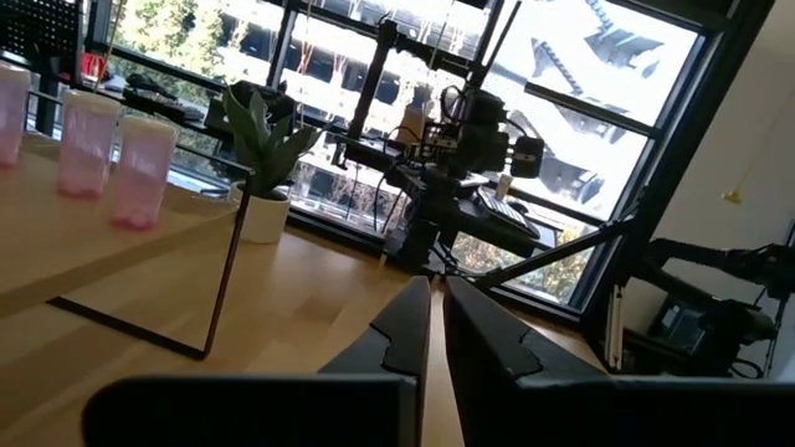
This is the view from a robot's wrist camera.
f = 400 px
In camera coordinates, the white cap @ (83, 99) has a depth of 23.1 cm.
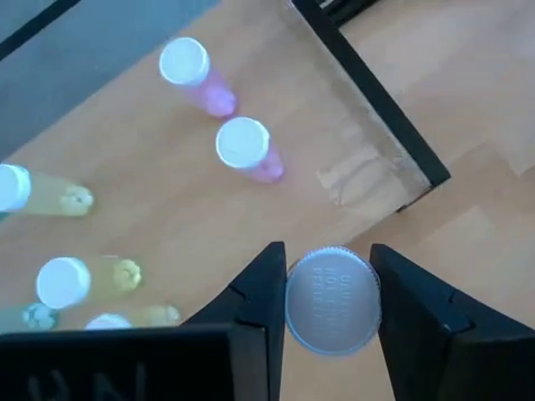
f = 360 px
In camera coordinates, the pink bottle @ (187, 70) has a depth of 19.3 cm.
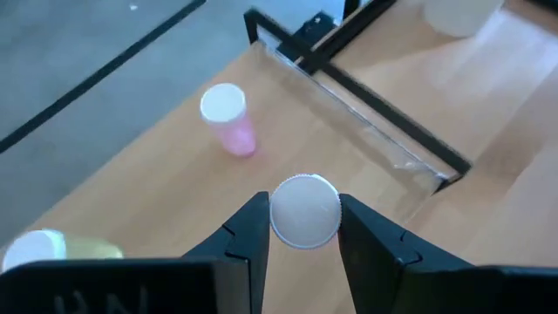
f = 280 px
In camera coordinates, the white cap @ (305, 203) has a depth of 10.2 cm.
